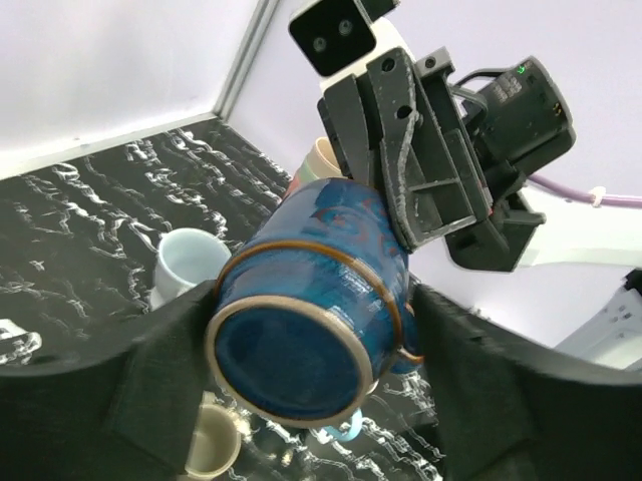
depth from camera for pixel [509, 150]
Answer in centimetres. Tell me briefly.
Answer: In this image, the depth of pixel [509, 150] is roughly 26.5 centimetres.
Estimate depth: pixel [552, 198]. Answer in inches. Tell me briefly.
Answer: Pixel [552, 198] is at a depth of 13.2 inches.
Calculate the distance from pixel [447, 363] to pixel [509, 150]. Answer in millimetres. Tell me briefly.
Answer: A string stretched from pixel [447, 363] to pixel [509, 150] would measure 205 millimetres.
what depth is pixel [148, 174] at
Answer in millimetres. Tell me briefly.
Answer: From where the picture was taken, pixel [148, 174] is about 635 millimetres away.
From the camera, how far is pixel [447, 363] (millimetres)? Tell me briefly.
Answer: In camera coordinates, pixel [447, 363] has a depth of 109 millimetres.
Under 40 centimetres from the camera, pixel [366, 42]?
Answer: Yes
